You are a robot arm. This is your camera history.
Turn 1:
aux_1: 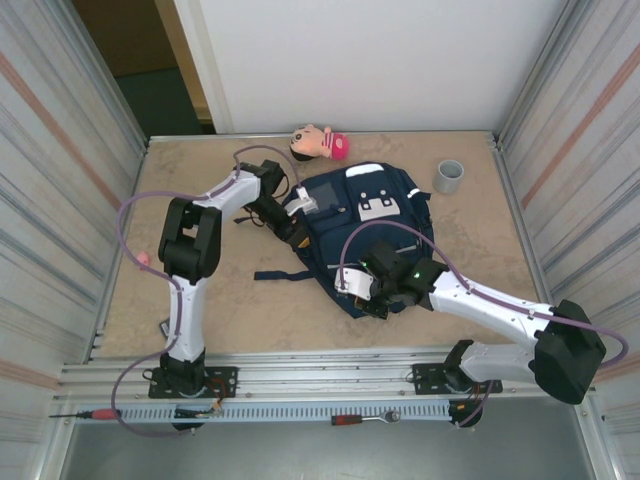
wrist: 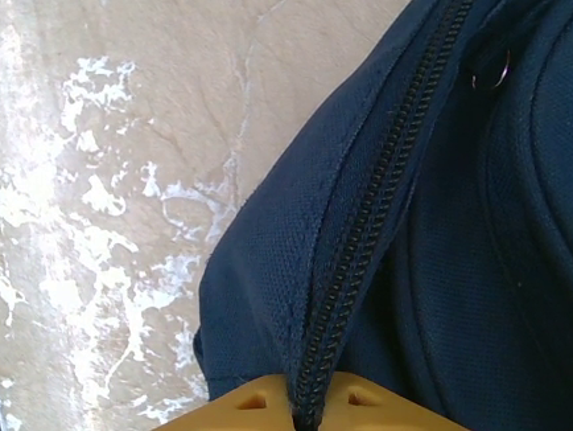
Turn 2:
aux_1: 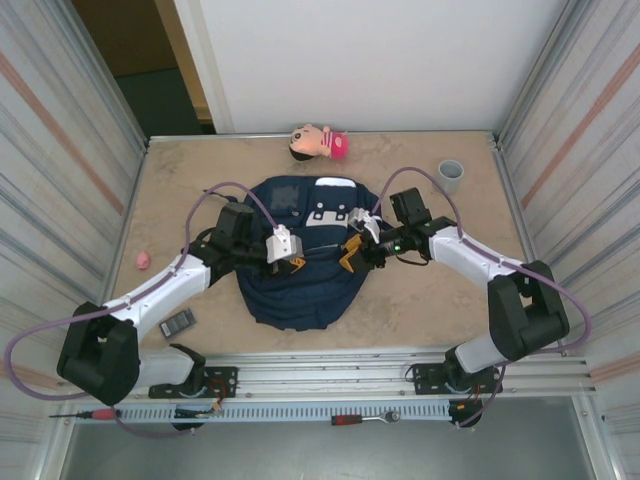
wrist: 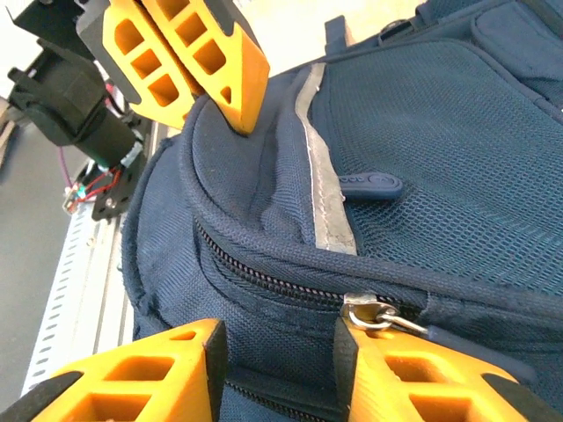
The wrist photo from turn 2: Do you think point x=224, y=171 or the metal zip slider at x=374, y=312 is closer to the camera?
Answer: the metal zip slider at x=374, y=312
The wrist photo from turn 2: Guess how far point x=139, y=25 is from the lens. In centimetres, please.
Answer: 12.9 centimeters
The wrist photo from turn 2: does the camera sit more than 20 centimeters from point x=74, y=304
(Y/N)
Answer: Y
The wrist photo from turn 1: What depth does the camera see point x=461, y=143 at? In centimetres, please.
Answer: 14.0 centimeters
